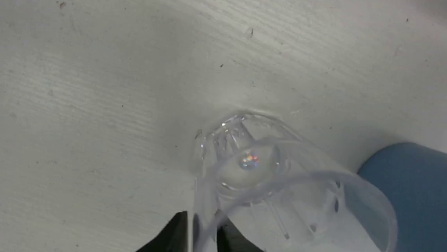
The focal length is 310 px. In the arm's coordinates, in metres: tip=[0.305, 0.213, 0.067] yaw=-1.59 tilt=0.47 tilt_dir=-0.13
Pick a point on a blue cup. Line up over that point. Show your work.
Blue cup: pixel (408, 200)
Going straight down, the gripper lands at: (196, 161)
Error right in the picture ≈ 0.110 m
Error up in the picture ≈ -0.003 m
Picture right, in the arm's axes = (cos(yaw), sin(yaw)) = (cos(-1.59), sin(-1.59)) = (-0.019, -1.000)
Picture up, in the arm's axes = (-sin(yaw), cos(yaw)) = (1.000, -0.019)
Move = error right · picture right + error up · picture up = 0.110 · (-0.019, -1.000) + (-0.003) · (1.000, -0.019) = (-0.005, -0.110) m
Goal = tip + move = (0.305, 0.213) + (-0.005, -0.110) = (0.300, 0.103) m
Length of the move = √((-0.005)² + (-0.110)²) = 0.110 m
Lined up to begin with (within 0.02 m)? 0.110 ≥ 0.02, so no
